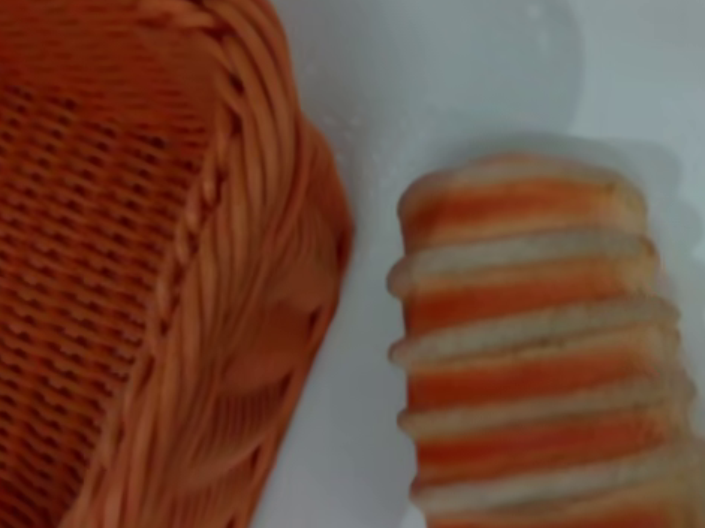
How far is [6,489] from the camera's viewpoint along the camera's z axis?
0.34 m

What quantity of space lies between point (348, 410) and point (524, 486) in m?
0.09

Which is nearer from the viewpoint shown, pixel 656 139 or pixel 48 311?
pixel 656 139

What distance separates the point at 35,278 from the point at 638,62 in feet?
0.76

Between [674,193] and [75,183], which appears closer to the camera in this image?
[674,193]

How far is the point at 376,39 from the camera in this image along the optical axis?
1.052ft

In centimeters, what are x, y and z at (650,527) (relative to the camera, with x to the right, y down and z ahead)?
(7.6, 6.8, 23.2)

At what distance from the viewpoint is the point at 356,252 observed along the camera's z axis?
31.8cm

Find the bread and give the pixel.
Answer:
(557, 391)

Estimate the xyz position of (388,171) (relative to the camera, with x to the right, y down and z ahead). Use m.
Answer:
(0.013, -0.032, 0.315)

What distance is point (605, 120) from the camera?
0.922ft

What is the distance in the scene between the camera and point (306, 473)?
0.32 metres

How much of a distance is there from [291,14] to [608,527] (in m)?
0.21

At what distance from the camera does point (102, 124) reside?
351 millimetres

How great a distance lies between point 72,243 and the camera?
1.147 feet

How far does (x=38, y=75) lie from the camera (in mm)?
355

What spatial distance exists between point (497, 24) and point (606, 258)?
95 millimetres
